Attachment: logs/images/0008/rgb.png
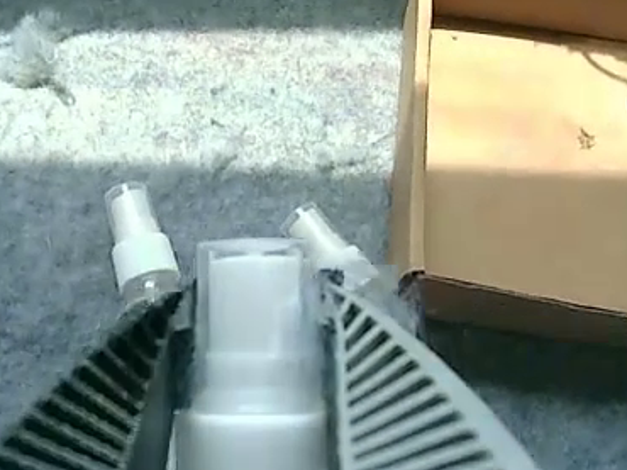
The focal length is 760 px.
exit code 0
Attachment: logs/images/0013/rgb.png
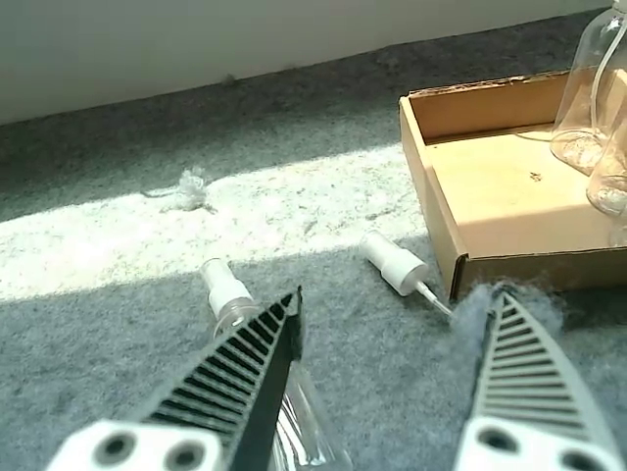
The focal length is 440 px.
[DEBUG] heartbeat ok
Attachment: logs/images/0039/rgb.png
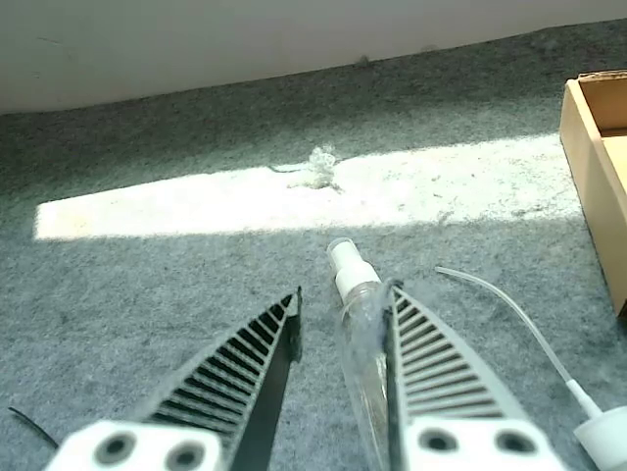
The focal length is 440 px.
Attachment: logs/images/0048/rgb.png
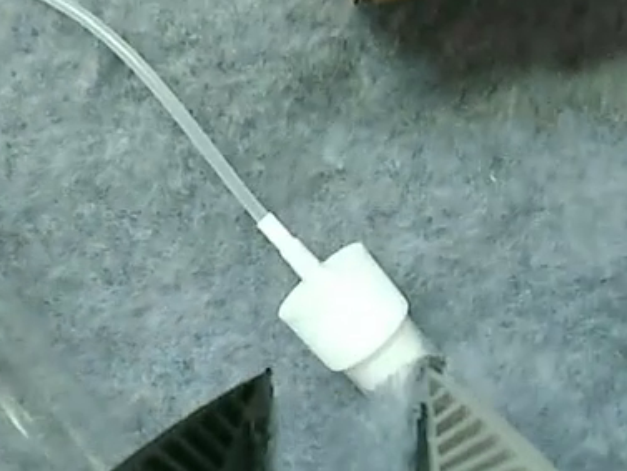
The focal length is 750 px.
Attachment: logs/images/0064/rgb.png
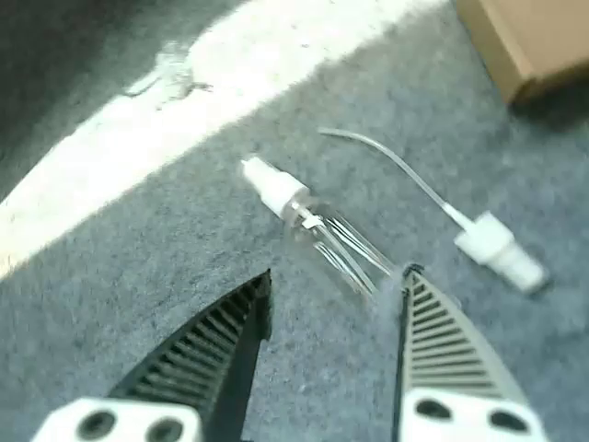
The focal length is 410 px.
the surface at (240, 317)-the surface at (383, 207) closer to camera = surface at (240, 317)
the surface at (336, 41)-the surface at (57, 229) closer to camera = surface at (336, 41)
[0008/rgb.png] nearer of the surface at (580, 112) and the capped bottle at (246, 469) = capped bottle at (246, 469)
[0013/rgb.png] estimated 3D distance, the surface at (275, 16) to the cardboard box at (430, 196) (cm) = 25.8
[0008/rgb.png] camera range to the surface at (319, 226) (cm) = 29.6
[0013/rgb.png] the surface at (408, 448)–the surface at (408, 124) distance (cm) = 20.2
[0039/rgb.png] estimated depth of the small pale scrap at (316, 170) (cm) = 32.8
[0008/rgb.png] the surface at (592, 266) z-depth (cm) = 31.9
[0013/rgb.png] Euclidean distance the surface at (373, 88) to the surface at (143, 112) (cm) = 22.1
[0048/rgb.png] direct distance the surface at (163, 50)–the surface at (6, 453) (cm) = 10.3
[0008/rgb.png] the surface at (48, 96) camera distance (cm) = 32.3
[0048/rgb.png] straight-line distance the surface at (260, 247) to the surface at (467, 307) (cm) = 4.8
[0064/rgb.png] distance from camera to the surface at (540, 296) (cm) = 20.4
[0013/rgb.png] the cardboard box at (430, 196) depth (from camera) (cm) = 26.3
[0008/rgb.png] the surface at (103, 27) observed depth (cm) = 34.0
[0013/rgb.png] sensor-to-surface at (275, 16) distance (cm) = 41.4
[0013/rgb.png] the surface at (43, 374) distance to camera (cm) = 25.7
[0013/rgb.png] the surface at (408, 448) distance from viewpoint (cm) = 20.6
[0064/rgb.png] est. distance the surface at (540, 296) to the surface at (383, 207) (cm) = 8.8
